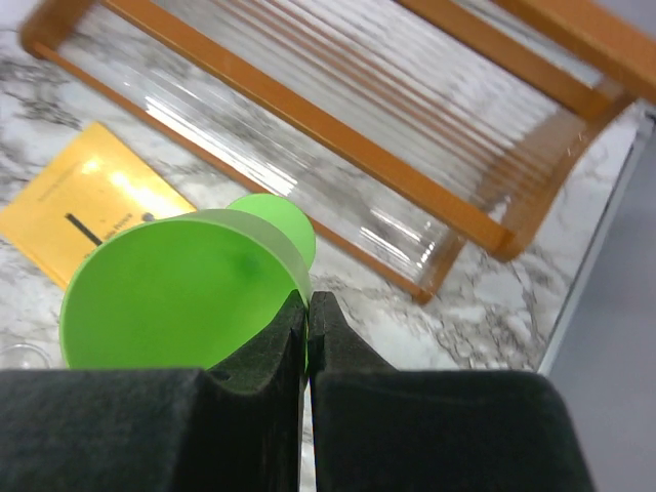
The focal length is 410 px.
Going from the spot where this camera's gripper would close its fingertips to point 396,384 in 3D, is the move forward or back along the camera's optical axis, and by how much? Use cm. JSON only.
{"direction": "back", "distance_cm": 11.5}

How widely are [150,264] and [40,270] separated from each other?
0.35 metres

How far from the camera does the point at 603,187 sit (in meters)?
0.46

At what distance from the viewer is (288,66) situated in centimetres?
44.9

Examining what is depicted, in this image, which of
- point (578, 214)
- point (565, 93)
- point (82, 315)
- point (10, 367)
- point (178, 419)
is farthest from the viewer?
point (578, 214)

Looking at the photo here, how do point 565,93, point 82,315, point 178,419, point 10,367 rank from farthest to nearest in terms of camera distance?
point 10,367
point 565,93
point 82,315
point 178,419

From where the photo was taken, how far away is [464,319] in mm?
429

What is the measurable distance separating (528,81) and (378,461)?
1.085ft

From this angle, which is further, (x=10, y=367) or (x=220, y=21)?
(x=220, y=21)

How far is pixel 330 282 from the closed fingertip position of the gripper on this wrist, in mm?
278

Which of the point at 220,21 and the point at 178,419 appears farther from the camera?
the point at 220,21

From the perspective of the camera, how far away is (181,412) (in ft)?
0.10

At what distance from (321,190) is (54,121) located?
0.30 metres

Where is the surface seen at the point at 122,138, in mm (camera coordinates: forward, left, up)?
(430, 223, 117)

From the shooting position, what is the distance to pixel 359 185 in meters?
0.44

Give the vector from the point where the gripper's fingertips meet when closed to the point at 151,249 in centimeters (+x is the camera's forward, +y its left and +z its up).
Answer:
(0.1, 6.0, 1.8)

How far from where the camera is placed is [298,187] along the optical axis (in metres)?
0.43

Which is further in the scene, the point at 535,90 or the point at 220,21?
the point at 220,21

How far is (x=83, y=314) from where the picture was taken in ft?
0.43

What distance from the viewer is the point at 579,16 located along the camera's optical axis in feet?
0.50

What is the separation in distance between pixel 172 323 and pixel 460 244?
305mm

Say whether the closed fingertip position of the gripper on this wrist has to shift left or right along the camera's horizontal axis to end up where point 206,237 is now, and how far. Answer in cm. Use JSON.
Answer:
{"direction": "left", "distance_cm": 4.3}

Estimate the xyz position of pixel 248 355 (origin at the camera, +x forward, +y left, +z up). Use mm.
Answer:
(87, 17, -23)

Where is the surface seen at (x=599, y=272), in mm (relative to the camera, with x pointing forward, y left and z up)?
(450, -303, -27)

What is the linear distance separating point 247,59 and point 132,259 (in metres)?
0.37

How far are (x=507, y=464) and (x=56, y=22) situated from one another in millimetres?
552

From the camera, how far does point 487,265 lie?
1.433 ft
